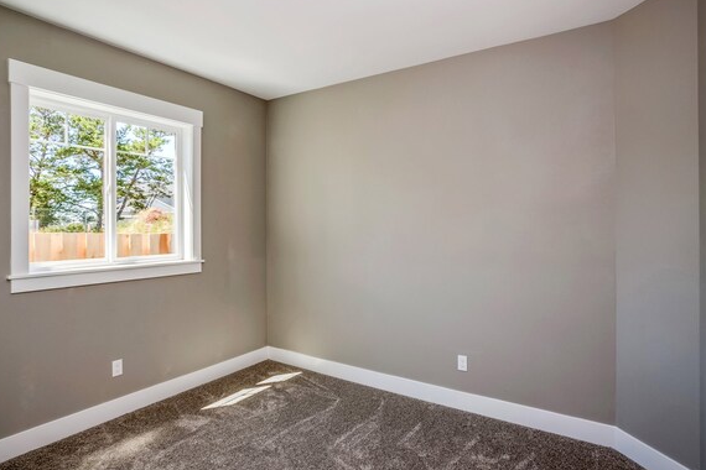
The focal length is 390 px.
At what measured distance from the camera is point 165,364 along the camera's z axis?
10.3ft

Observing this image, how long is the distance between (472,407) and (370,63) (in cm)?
275

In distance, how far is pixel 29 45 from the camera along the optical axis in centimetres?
233

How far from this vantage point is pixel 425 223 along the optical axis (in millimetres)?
3131

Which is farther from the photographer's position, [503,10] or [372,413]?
[372,413]

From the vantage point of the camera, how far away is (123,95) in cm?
279

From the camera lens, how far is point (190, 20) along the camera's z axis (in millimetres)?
2391

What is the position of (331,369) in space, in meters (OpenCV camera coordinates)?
(-0.20, 1.24, 3.64)

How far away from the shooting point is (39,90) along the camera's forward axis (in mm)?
2384

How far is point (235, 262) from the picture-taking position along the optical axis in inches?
147

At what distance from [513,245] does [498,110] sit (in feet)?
3.16

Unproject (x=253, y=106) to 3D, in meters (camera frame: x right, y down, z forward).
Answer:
(-1.00, -1.29, 3.89)

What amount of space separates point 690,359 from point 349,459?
1909 mm

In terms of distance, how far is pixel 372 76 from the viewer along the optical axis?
3.35 meters

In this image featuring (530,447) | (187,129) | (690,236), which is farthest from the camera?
(187,129)

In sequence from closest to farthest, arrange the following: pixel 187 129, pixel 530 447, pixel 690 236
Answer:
pixel 690 236, pixel 530 447, pixel 187 129

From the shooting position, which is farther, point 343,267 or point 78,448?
point 343,267

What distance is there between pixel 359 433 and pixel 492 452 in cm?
82

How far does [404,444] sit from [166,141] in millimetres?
2916

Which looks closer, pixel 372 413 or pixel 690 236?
pixel 690 236

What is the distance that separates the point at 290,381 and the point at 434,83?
110 inches

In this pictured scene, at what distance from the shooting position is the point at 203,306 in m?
3.44

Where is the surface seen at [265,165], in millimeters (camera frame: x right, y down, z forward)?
(-910, -727, 4036)
